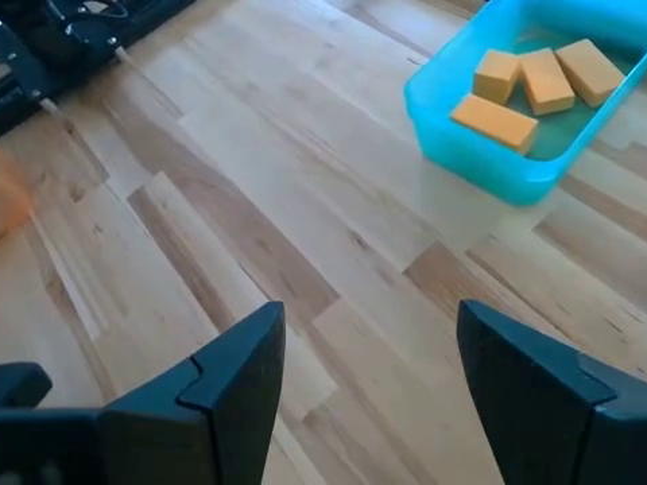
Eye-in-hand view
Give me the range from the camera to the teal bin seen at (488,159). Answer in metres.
It's about 0.301 metres away.
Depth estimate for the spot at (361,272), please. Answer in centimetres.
That's 33.6 centimetres.
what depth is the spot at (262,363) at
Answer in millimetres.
I'd estimate 82 millimetres.
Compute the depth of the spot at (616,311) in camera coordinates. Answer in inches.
It's roughly 11.0 inches from the lens.
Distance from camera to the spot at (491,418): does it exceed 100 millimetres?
No
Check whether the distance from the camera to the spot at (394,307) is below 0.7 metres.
Yes
